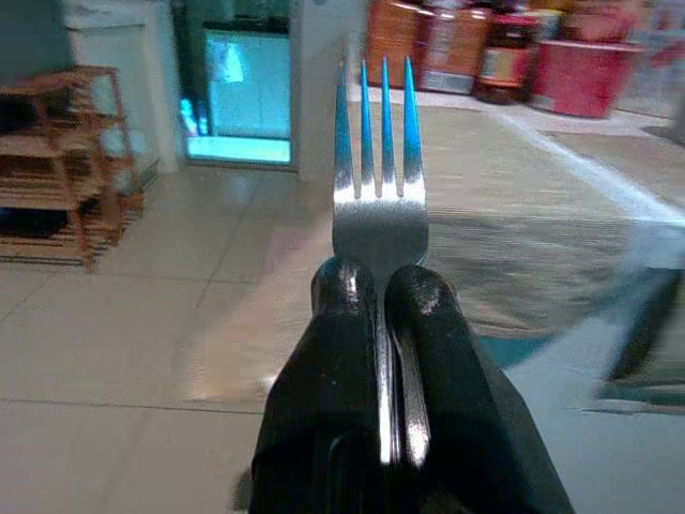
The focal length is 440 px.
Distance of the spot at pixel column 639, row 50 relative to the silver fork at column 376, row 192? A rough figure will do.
~23 in
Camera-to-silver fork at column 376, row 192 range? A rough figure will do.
~5 in
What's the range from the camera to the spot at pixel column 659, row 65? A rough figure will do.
~23 in
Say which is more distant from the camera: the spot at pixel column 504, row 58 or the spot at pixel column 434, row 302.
The spot at pixel column 504, row 58
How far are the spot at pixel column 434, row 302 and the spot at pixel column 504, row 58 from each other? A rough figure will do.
~24 in
